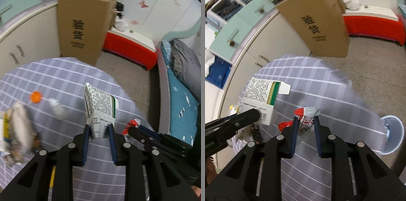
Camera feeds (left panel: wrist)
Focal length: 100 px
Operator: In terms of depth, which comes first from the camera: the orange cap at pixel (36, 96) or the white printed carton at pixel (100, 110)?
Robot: The white printed carton
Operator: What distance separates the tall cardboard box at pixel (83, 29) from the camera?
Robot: About 65.6 centimetres
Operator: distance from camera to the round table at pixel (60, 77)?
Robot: About 24.2 centimetres
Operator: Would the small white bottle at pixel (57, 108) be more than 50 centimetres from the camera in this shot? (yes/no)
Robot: No
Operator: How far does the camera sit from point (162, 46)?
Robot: About 102.8 centimetres
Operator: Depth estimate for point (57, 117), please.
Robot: About 20.5 centimetres
